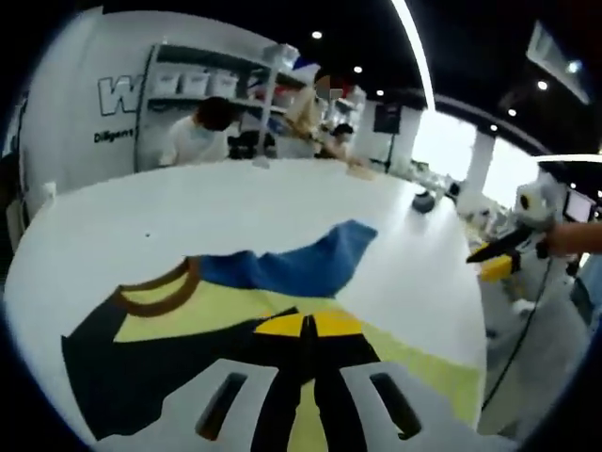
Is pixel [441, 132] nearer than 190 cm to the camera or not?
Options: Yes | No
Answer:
No
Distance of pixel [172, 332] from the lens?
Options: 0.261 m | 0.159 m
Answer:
0.159 m
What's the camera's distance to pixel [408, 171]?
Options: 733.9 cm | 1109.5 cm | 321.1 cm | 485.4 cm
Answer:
321.1 cm
